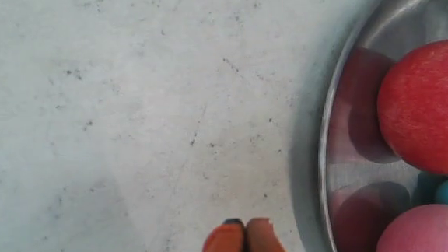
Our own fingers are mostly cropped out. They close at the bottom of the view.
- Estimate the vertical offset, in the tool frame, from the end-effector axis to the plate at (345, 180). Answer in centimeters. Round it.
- down: 4 centimeters
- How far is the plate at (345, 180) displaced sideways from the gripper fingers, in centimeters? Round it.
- right: 6 centimeters
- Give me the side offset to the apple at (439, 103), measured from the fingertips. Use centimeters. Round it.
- right: 11 centimeters
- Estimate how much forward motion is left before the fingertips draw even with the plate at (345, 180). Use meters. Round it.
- around 0.12 meters
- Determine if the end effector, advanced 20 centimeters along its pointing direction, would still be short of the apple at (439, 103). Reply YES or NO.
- NO
